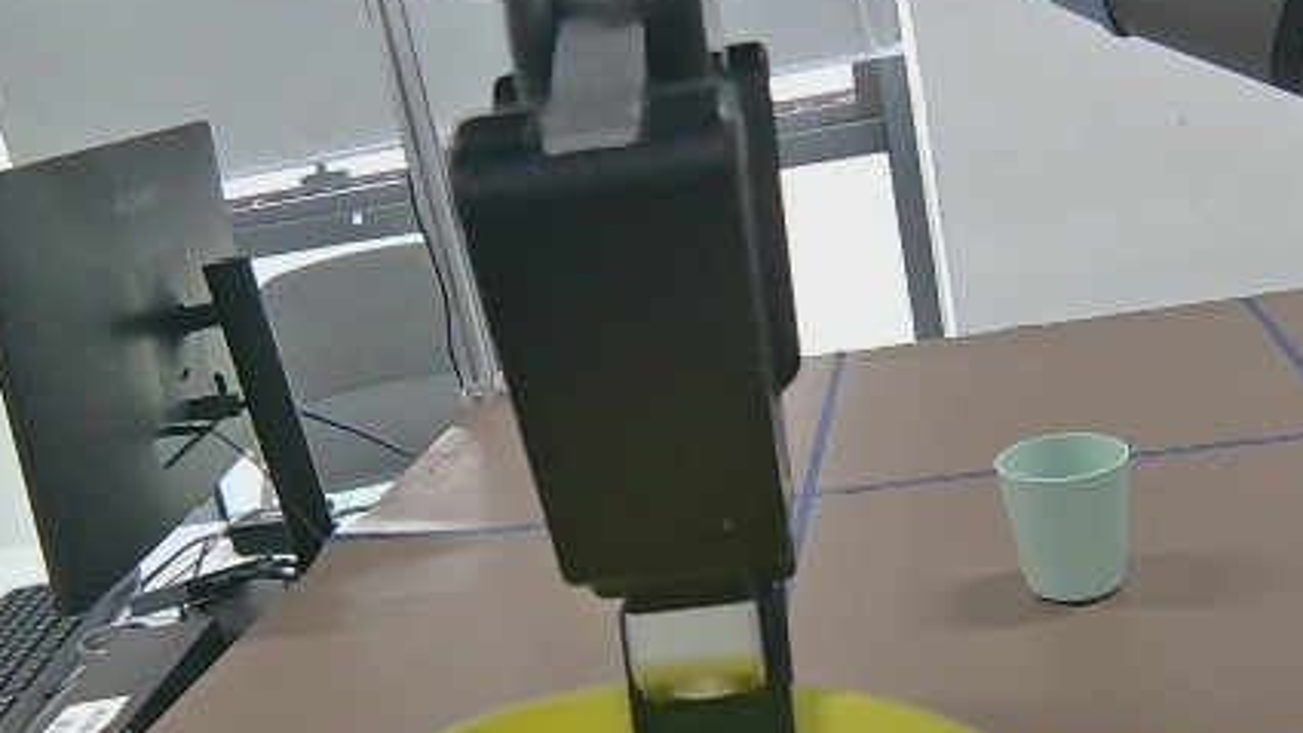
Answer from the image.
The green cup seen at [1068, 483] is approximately 7 cm in width.
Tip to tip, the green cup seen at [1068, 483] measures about 10 cm.
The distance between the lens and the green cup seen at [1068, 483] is 82 cm.
